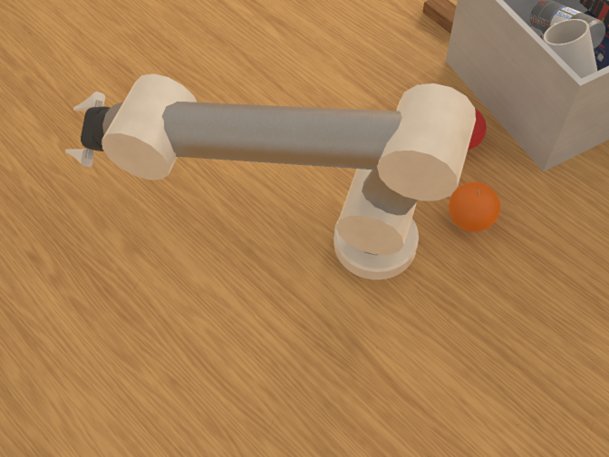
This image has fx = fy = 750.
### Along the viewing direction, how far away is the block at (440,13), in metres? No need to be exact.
1.5 m.

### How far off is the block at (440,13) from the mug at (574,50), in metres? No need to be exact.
0.3 m.

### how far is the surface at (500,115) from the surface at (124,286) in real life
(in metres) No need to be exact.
0.7 m.

